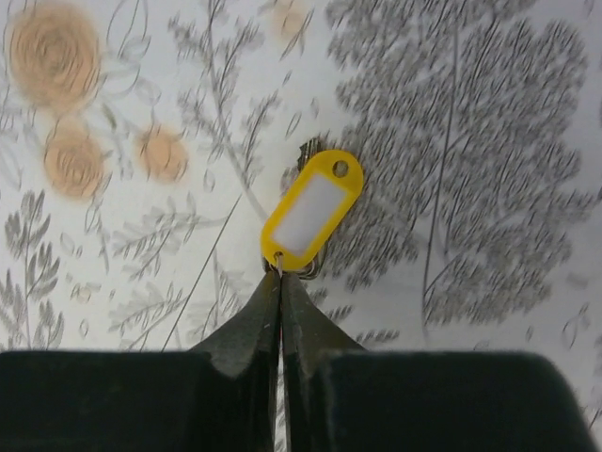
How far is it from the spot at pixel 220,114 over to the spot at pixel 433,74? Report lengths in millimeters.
They're about 76 mm apart.
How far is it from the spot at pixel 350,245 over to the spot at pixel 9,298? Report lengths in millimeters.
They're about 156 mm apart.
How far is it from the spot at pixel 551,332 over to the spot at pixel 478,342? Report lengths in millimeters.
They're about 26 mm apart.
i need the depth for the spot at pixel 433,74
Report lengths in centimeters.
The spot at pixel 433,74 sits about 14.0 cm away.
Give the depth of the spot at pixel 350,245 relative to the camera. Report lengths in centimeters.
The spot at pixel 350,245 sits about 15.6 cm away.
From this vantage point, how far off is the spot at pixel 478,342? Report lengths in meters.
I'd estimate 0.160 m.
